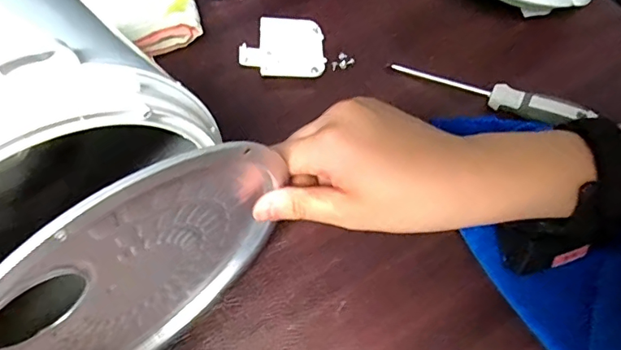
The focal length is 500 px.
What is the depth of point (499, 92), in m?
0.45
